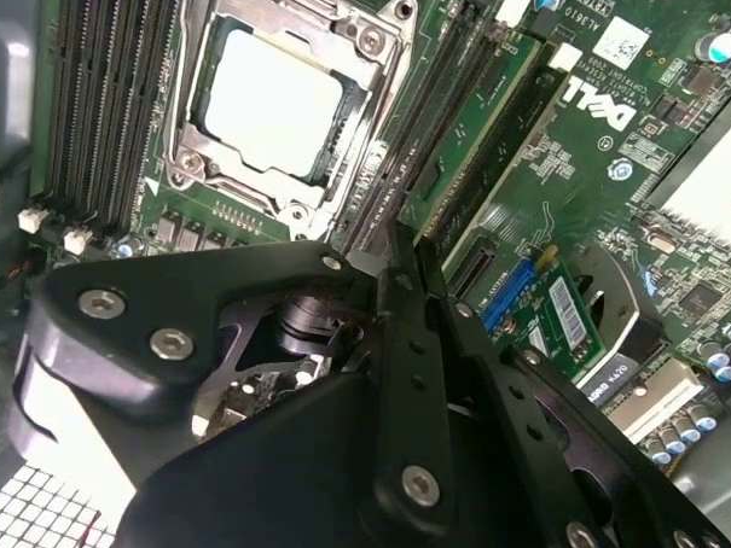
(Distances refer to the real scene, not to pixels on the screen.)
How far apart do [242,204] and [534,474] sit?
0.519 ft

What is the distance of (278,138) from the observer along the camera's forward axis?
0.175 m

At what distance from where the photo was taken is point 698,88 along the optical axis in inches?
5.96

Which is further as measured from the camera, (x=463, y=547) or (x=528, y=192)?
(x=528, y=192)

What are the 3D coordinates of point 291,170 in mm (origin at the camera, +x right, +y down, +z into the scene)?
(-28, -39, 181)

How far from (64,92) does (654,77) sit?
0.692ft

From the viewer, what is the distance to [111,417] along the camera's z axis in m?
0.068

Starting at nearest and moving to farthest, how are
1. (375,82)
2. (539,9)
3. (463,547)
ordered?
(463,547) → (539,9) → (375,82)

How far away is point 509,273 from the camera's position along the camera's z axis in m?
0.196

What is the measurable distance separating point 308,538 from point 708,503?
229 mm

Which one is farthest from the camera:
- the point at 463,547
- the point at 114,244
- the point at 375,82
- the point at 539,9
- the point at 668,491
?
the point at 114,244

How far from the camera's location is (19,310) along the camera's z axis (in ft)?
0.810

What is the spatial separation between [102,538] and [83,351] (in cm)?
16.7

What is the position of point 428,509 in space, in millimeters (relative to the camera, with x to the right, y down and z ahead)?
(8, 30, 61)

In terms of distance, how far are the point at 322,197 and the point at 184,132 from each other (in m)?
0.057

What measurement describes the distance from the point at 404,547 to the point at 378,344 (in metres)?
0.042

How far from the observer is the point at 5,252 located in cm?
21.6

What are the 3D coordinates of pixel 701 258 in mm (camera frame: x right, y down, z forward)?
(129, -6, 180)

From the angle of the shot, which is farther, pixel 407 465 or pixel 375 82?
pixel 375 82

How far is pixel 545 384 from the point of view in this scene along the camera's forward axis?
0.111 metres

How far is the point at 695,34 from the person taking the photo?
0.146 meters

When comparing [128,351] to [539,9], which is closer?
[128,351]

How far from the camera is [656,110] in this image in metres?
0.157
